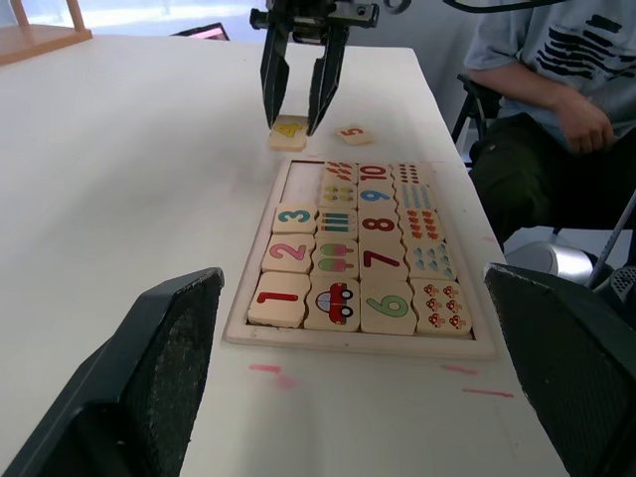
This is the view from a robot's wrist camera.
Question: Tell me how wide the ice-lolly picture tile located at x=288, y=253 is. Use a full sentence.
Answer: Side to side, the width of the ice-lolly picture tile located at x=288, y=253 is about 1.1 in.

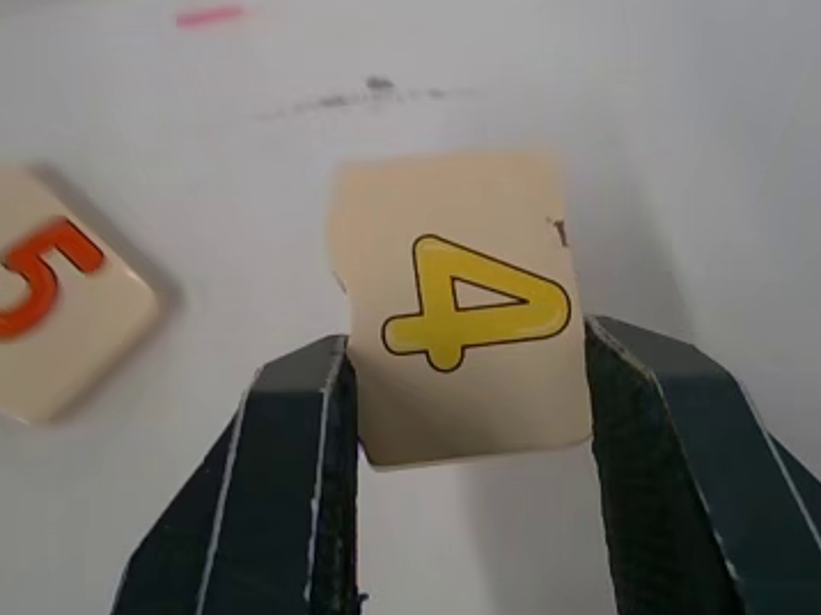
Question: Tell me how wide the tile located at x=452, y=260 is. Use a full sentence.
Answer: Side to side, the width of the tile located at x=452, y=260 is about 1.0 in.

